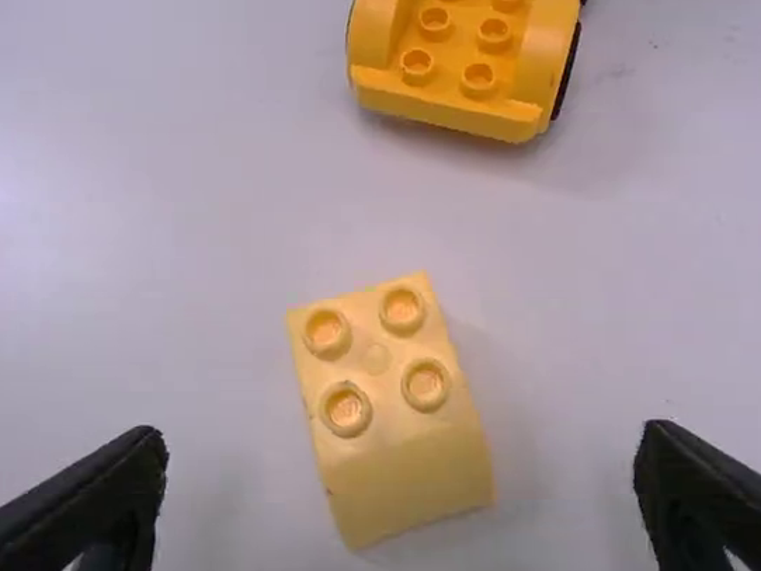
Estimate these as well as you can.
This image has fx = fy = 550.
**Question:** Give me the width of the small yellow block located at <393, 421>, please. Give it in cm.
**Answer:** around 3.1 cm

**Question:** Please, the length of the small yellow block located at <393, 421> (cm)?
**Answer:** around 4.8 cm

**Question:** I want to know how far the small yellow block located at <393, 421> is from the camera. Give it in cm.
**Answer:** around 10.6 cm

